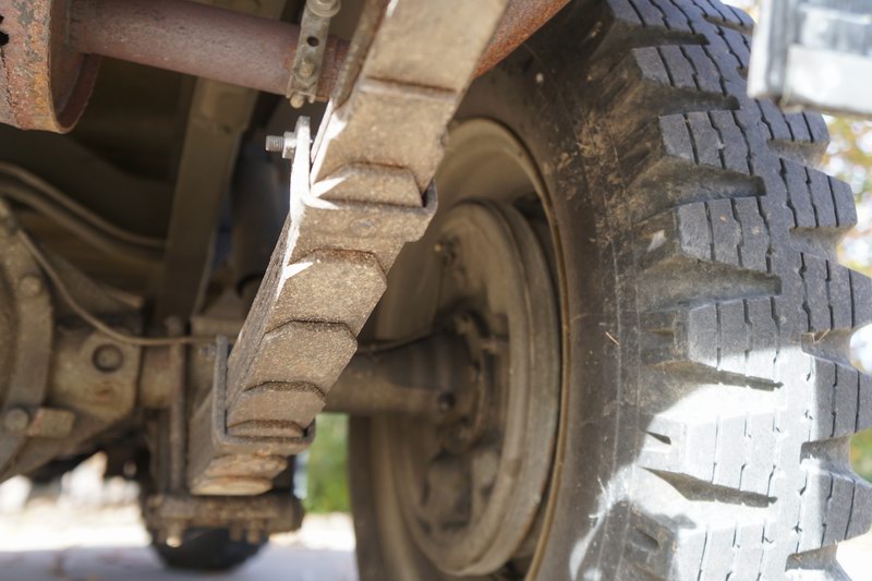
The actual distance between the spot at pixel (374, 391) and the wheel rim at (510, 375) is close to 20 cm.
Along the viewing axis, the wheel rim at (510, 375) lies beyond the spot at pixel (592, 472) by 20 cm.
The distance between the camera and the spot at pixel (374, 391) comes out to 157 cm.
